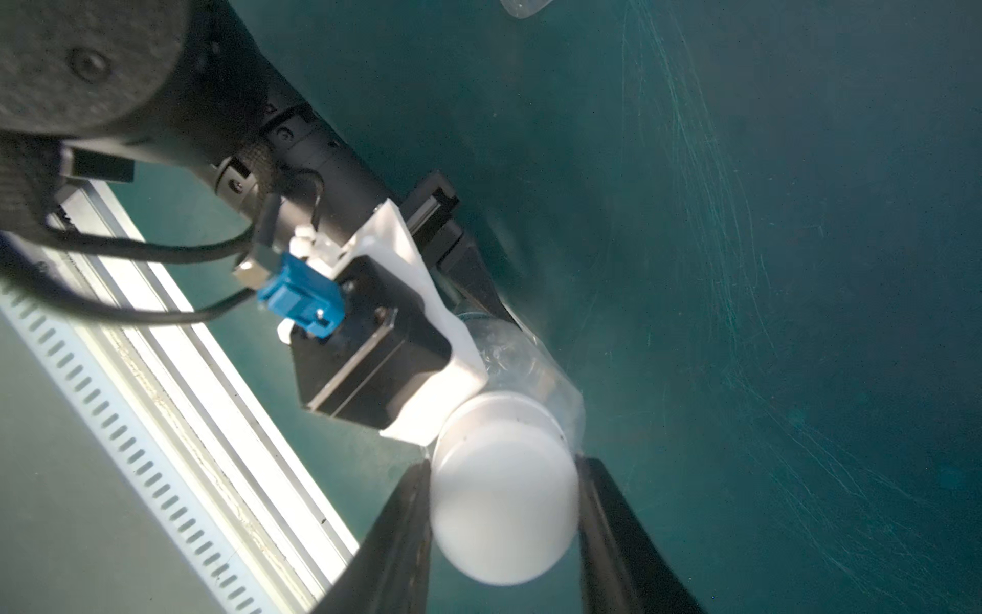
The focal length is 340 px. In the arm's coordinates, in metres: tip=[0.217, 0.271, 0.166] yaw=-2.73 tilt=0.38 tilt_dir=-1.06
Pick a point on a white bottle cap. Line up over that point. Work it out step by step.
White bottle cap: at (506, 510)
Spot straight below the gripper: (493, 484)
Gap right in the image ≈ 0.004 m
Gap up in the image ≈ 0.000 m
Image right, in the arm's axes = (cos(yaw), sin(yaw)) = (cos(-2.73), sin(-2.73)) = (-0.916, -0.400)
Image up, in the arm's axes = (-sin(yaw), cos(yaw)) = (0.400, -0.916)
Move = gap right × image right + gap up × image up = 0.004 × (-0.916, -0.400) + 0.000 × (0.400, -0.916) = (-0.004, -0.002) m
Target = tip + move = (0.217, 0.271) + (-0.004, -0.002) = (0.213, 0.269) m
Length of the move = √((-0.004)² + (-0.002)²) = 0.004 m
Lined up already (within 0.02 m)? 0.004 < 0.02, so yes
